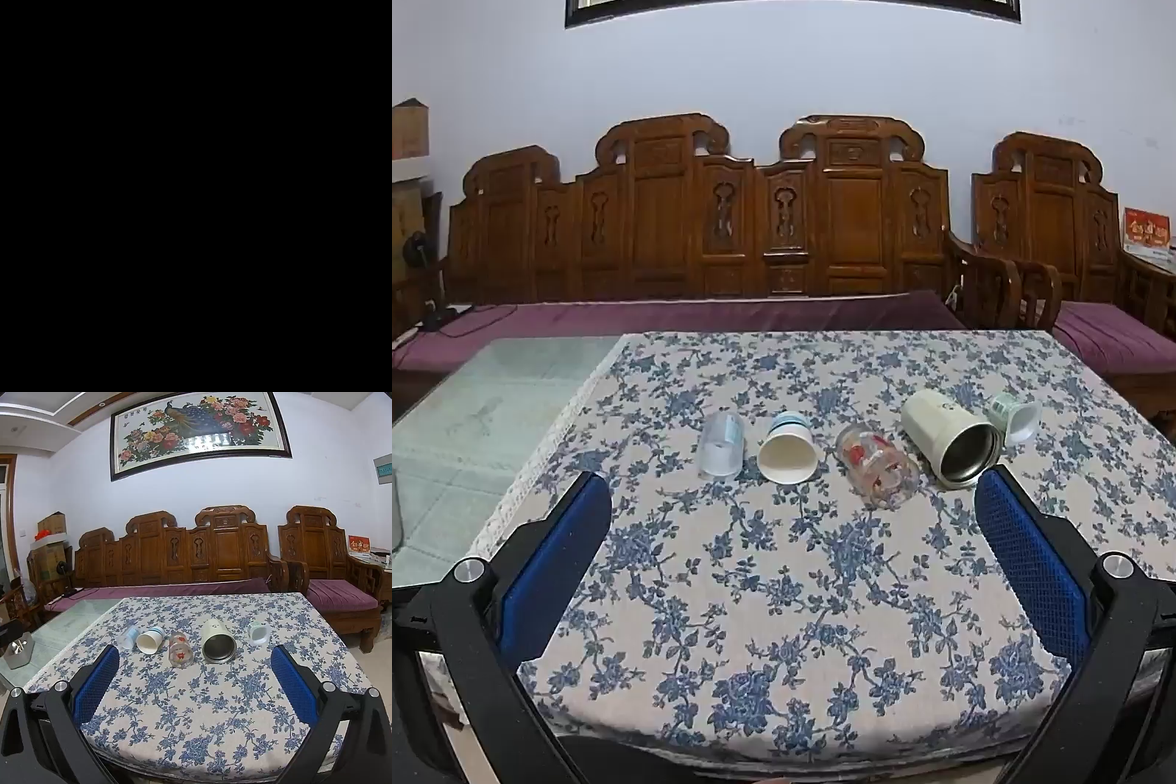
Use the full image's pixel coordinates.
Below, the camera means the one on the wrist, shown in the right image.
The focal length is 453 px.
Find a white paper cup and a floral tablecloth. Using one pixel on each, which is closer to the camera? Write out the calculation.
White paper cup: pixel (788, 456), depth ≈ 53.1 cm
Floral tablecloth: pixel (796, 582), depth ≈ 39.7 cm
Comparison: 39.7 < 53.1
Closer: floral tablecloth
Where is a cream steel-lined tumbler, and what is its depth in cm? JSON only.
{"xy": [951, 438], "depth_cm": 48.6}
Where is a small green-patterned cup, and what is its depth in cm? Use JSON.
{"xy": [1015, 416], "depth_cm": 57.9}
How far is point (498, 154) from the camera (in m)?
1.51
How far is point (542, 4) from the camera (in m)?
1.28
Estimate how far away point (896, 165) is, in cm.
152.9
